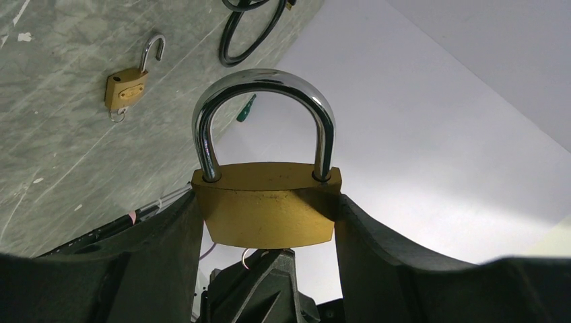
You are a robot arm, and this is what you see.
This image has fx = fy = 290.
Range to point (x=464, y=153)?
It's 31 inches away.
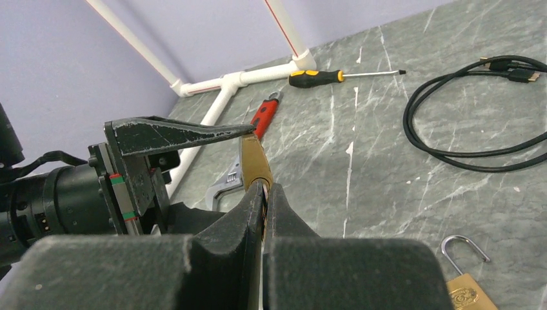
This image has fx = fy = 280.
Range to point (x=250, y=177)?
It's 7 inches away.
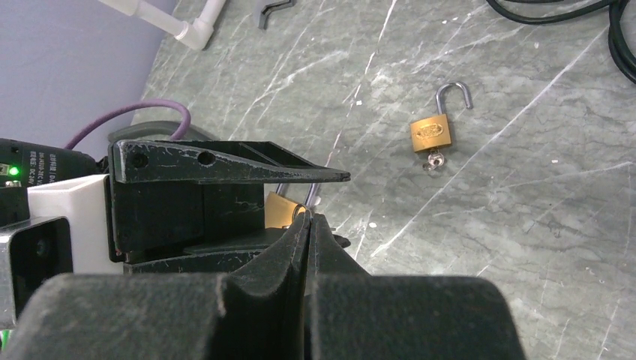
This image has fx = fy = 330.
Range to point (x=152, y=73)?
It's 26 inches away.
